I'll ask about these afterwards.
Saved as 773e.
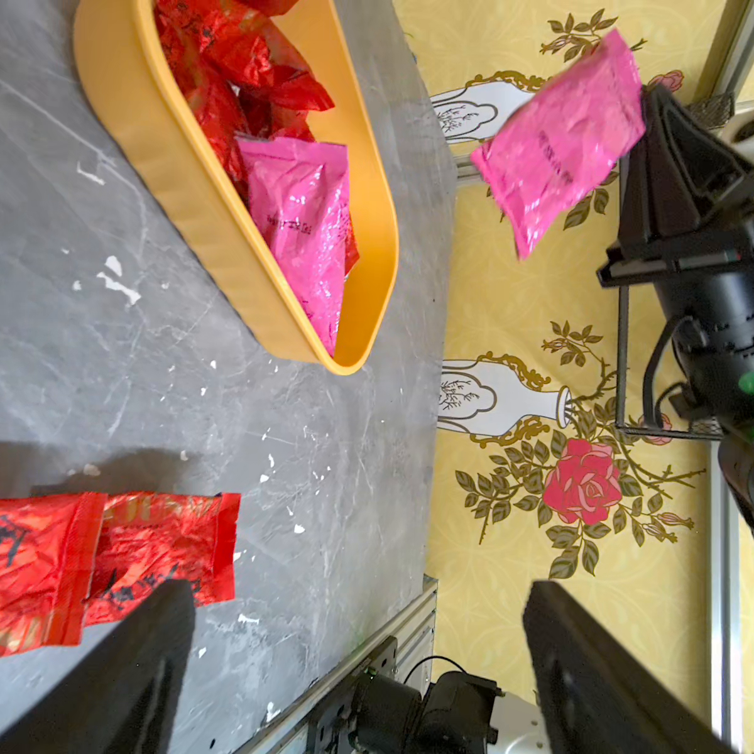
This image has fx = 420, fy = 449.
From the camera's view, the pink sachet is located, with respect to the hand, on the right.
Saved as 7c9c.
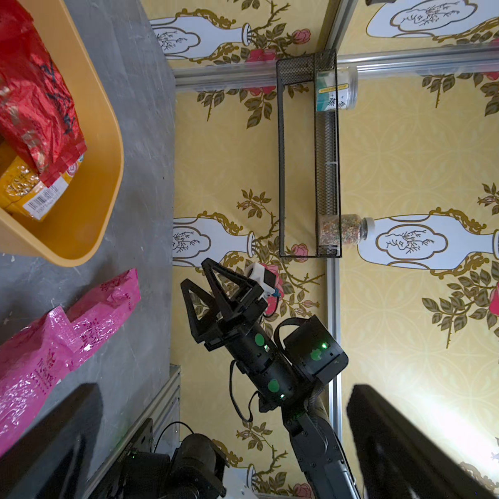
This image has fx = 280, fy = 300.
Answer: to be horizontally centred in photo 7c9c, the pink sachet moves right.
